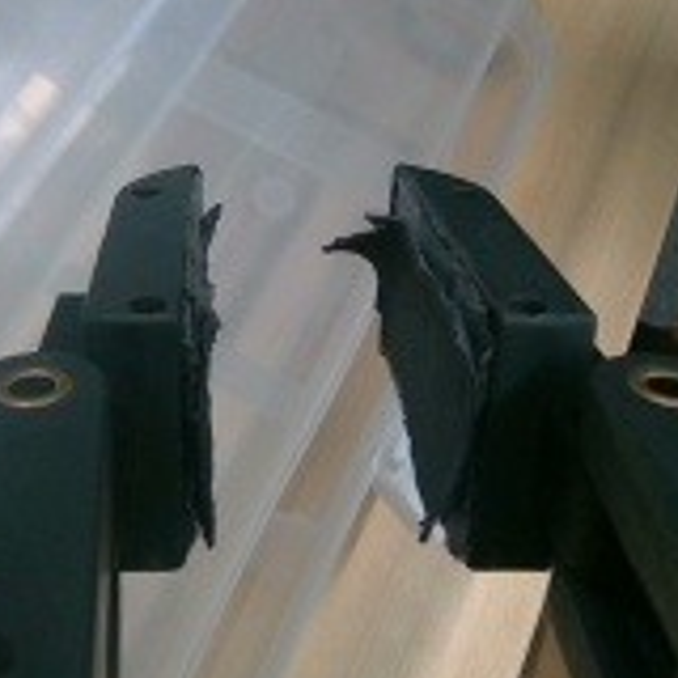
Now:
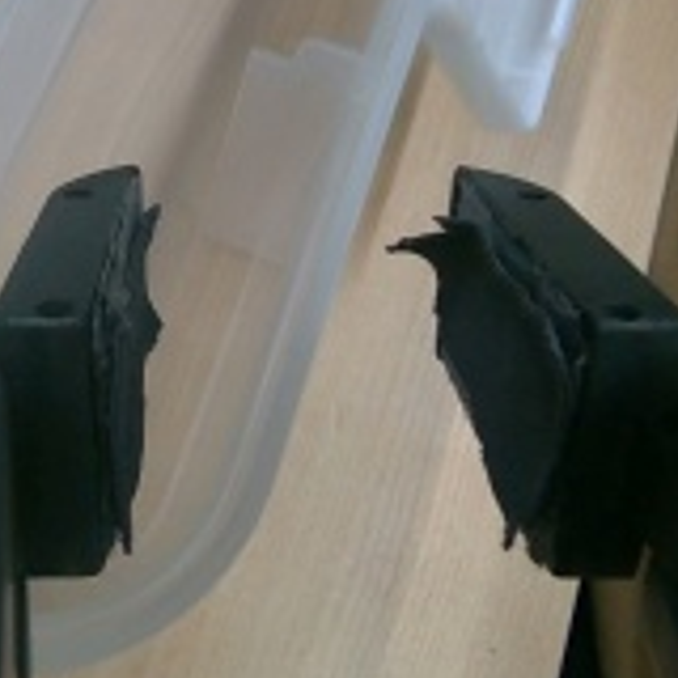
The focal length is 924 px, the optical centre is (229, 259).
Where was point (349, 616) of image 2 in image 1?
out of view
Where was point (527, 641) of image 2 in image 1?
out of view
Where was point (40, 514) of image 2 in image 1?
on the gripper
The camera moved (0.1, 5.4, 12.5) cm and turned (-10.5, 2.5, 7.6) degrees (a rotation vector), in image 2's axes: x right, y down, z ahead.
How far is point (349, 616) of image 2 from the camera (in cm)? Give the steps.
Same point in image 1: out of view, so can't triangulate
Estimated depth ~ 21.4 cm
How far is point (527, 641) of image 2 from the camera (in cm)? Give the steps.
Same point in image 1: out of view, so can't triangulate
Estimated depth ~ 21.7 cm
